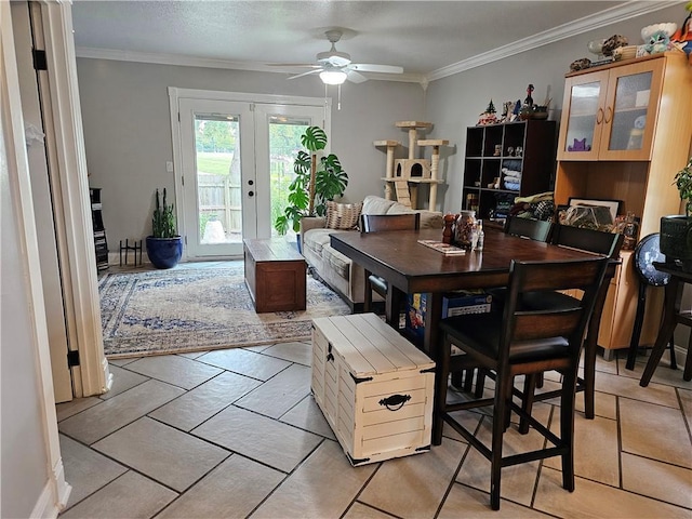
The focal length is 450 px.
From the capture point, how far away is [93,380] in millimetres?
2467

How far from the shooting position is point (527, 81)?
437 centimetres

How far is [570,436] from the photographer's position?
1778 millimetres

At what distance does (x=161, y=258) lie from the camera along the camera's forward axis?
5281mm

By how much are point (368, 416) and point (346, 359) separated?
247 mm

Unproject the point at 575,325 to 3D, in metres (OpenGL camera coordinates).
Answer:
(0.86, -0.25, -1.70)

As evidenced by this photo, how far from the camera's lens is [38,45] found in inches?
82.1

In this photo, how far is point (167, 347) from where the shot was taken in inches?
122

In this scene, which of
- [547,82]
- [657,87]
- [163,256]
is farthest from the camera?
[163,256]

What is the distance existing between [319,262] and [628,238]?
106 inches

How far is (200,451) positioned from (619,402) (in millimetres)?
2196

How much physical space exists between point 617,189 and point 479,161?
1.63m

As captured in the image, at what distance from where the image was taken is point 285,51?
4879 millimetres

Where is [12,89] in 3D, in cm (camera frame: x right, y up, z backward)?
(-108, 55, -147)

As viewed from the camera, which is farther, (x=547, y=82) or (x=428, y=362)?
(x=547, y=82)

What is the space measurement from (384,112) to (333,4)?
2.79 metres

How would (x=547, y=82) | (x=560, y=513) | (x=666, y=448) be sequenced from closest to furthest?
(x=560, y=513) → (x=666, y=448) → (x=547, y=82)

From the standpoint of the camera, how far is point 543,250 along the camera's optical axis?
224cm

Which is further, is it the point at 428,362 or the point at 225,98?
the point at 225,98

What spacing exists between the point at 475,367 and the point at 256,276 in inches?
82.8

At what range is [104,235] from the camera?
210 inches

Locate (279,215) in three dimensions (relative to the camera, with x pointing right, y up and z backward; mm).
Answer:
(-888, 585, -6059)

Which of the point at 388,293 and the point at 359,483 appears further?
the point at 388,293
